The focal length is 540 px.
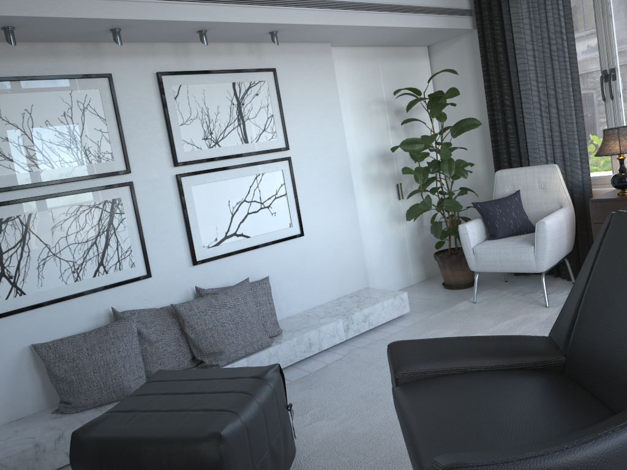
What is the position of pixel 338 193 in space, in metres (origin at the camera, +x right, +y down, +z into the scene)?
(0.17, -0.14, 3.75)

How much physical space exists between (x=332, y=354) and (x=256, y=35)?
1.91 meters

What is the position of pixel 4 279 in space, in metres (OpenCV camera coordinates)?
(-1.42, 0.30, 2.49)

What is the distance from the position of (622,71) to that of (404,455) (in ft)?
9.27

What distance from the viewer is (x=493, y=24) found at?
388cm

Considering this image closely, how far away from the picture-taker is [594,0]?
3.46 m

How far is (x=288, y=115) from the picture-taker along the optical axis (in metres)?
3.51

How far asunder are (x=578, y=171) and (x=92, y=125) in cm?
304

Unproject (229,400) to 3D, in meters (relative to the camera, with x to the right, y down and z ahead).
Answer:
(-0.28, 0.62, 1.79)

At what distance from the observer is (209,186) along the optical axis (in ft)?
10.3

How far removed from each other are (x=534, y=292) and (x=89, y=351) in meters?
2.73

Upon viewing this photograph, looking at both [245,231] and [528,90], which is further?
[528,90]

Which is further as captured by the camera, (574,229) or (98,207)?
(574,229)

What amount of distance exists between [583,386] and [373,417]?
0.96 meters

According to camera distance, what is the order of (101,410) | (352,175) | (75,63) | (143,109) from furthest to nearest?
(352,175), (143,109), (75,63), (101,410)

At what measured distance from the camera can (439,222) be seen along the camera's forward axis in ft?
12.9

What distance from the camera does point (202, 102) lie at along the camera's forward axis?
3.12 m

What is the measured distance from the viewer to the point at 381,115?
4177 mm

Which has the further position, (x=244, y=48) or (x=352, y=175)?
(x=352, y=175)

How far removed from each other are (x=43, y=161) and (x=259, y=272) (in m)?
1.36

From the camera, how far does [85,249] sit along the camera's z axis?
271cm

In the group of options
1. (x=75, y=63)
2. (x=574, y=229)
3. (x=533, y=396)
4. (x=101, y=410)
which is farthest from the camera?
(x=574, y=229)

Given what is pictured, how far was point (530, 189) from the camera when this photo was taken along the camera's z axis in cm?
374
